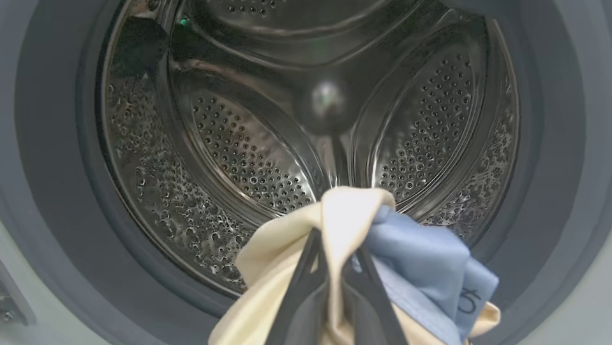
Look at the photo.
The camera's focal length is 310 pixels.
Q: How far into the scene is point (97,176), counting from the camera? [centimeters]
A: Its depth is about 24 centimeters.
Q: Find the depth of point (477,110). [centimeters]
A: Close to 48 centimeters.
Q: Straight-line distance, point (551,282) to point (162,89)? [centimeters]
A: The distance is about 54 centimeters.
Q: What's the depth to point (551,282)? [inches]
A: Roughly 6 inches from the viewpoint.
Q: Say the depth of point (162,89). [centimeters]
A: 52 centimeters from the camera.
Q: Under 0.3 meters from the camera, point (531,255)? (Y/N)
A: Y
